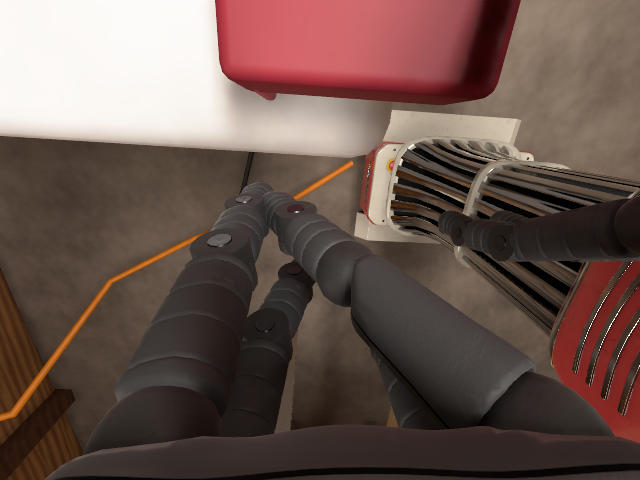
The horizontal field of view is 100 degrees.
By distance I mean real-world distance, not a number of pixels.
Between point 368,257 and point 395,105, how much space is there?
111.5cm

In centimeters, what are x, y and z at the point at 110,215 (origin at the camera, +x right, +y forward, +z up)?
(-90.0, 115.6, 10.5)

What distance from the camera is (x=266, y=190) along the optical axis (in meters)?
0.128

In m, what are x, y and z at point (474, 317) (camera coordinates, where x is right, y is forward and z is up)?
(0.817, 1.422, -0.410)

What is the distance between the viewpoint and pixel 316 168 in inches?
43.41

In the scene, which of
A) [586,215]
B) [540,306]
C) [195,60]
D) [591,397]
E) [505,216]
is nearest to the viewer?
[586,215]

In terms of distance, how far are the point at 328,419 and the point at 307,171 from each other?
154.7 centimetres

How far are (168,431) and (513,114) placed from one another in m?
1.367

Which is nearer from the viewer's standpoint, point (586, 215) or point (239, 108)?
point (586, 215)

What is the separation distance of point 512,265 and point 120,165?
4.378 ft

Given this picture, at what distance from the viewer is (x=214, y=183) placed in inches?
43.91

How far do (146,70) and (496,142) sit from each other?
937 millimetres

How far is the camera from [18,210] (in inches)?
44.78

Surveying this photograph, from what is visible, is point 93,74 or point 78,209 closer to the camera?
point 93,74

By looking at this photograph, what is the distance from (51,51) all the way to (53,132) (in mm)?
76

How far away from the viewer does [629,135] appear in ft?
3.559

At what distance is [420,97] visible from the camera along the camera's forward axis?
0.158 m

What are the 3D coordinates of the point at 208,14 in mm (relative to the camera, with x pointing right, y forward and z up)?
(-92, 223, 187)

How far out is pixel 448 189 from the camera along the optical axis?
0.701 meters

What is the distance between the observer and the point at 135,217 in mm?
1163

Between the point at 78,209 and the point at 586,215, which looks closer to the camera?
the point at 586,215

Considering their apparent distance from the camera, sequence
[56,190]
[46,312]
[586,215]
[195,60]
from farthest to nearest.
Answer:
1. [46,312]
2. [56,190]
3. [195,60]
4. [586,215]

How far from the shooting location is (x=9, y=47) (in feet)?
0.747
